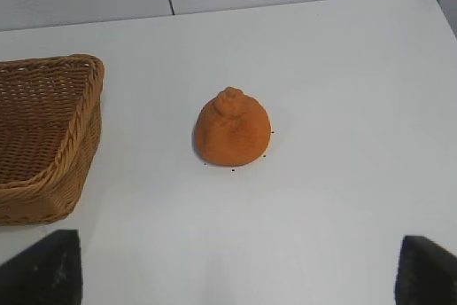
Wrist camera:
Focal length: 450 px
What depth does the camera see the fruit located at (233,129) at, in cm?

46.2

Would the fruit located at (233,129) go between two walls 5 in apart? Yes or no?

yes

